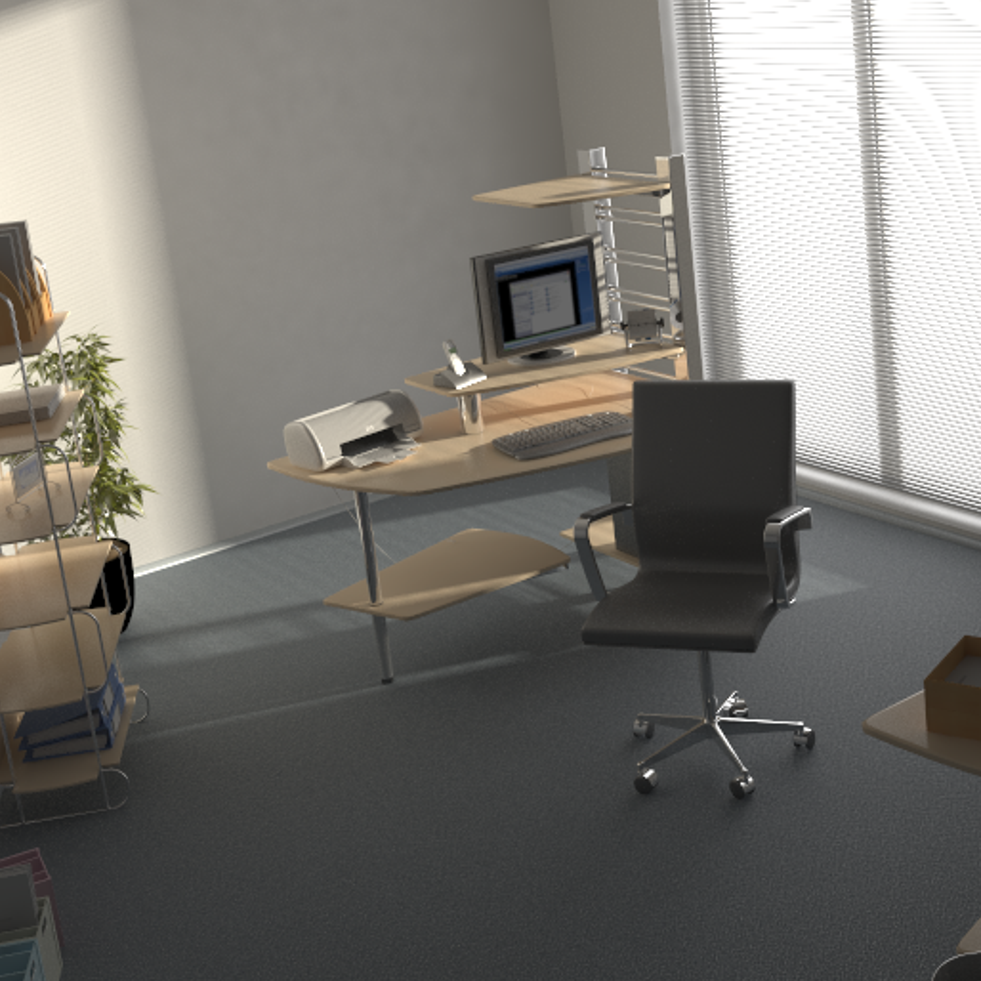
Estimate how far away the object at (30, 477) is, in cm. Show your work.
Endpoints: (23, 456), (22, 502)
Real size ≈ 13.4 cm
Size in the image = √((23 − 22)² + (502 − 456)²) = 46 px
Focal length ≈ 1690 px
Depth = focal length × real size ÷ size in the image = 1690 × 13.4 ÷ 46 = 492.3 cm
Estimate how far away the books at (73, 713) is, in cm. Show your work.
Endpoints: (21, 746), (123, 689)
Real size ≈ 35.6 cm
Size in the image = √((123 − 21)² + (746 − 689)²) = 117 px
Depth = focal length × real size ÷ size in the image = 1690 × 35.6 ÷ 117 = 514.2 cm
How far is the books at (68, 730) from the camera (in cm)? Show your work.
Endpoints: (24, 755), (125, 706)
Real size ≈ 34.4 cm
Size in the image = √((125 − 24)² + (755 − 706)²) = 112 px
Depth = focal length × real size ÷ size in the image = 1690 × 34.4 ÷ 112 = 519.1 cm
